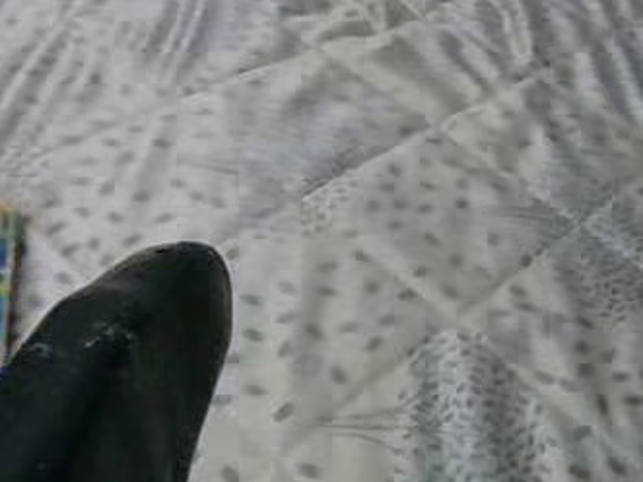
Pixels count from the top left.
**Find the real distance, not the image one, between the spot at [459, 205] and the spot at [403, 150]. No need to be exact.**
approximately 2 in

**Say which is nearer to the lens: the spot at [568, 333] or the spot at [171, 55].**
the spot at [568, 333]

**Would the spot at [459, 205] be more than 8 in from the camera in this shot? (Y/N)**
Y

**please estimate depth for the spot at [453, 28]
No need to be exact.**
approximately 20 in

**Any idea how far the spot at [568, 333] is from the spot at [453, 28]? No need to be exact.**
approximately 10 in

